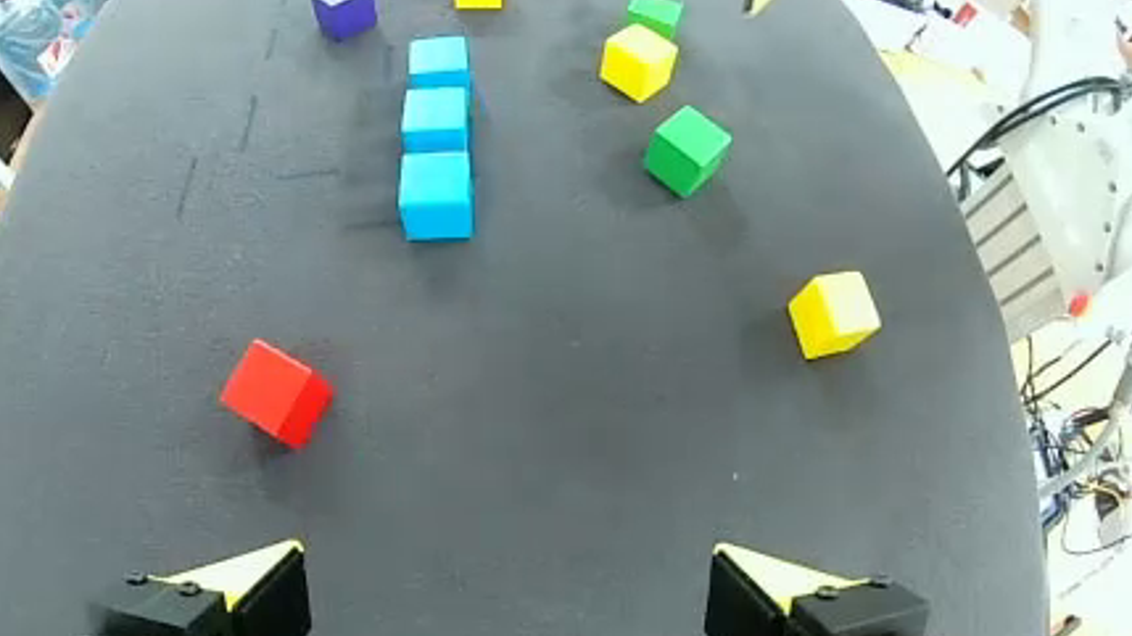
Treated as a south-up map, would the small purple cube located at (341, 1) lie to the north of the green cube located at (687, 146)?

no

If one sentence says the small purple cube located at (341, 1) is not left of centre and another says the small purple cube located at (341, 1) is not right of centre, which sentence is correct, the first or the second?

the second

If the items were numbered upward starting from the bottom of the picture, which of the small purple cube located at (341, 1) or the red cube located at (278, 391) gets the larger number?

the small purple cube

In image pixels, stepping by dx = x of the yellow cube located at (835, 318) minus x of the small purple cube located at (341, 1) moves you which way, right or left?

right

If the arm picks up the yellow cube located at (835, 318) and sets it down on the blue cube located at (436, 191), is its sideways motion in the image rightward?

no

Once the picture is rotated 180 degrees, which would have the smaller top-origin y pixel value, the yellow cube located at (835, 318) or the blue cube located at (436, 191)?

the yellow cube

